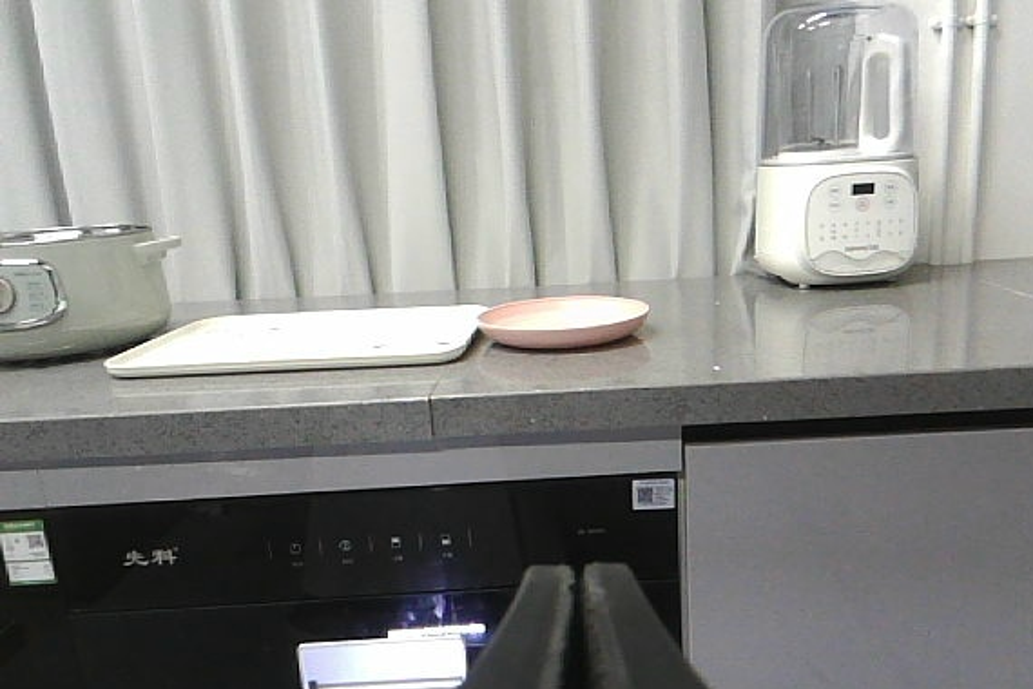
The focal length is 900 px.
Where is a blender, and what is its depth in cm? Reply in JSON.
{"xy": [839, 167], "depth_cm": 118.1}
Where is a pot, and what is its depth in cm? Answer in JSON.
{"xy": [82, 289], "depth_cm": 100.7}
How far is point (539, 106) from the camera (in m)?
1.366
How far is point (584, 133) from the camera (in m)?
1.353
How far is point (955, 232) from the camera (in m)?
1.392
